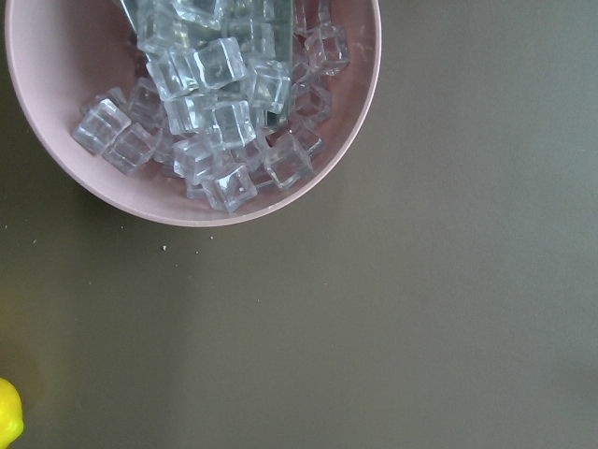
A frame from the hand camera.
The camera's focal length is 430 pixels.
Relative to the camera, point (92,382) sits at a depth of 33.4 centimeters.
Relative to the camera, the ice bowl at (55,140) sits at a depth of 23.5 centimeters.
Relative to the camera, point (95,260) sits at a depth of 32.6 centimeters.
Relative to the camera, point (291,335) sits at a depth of 33.4 centimeters.
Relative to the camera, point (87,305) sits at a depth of 32.8 centimeters.
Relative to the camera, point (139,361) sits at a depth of 33.3 centimeters.
